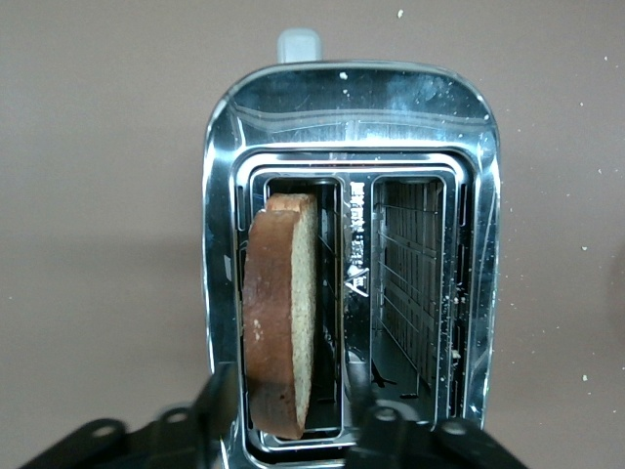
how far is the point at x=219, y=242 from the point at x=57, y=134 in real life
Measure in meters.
Approximately 0.26 m.
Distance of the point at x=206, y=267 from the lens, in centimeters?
19 cm or so.
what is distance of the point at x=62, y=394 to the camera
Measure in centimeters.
Roughly 37 cm.
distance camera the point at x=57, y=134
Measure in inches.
The depth is 13 in.
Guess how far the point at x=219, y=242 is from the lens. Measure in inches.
Approximately 7 in.
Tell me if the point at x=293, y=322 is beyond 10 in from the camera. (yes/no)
No.
